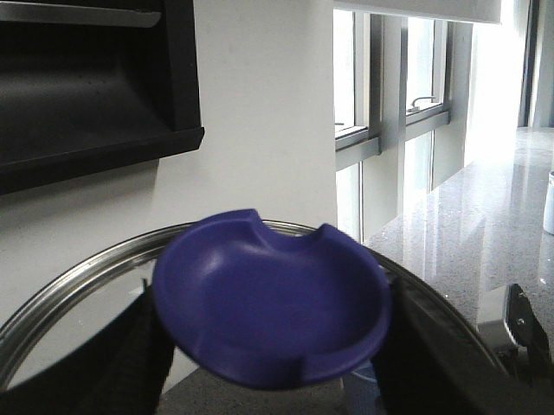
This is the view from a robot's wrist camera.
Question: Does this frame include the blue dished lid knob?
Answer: yes

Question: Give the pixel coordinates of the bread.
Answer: I can't spot any bread.

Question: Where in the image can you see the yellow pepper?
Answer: There isn't a yellow pepper in this view.

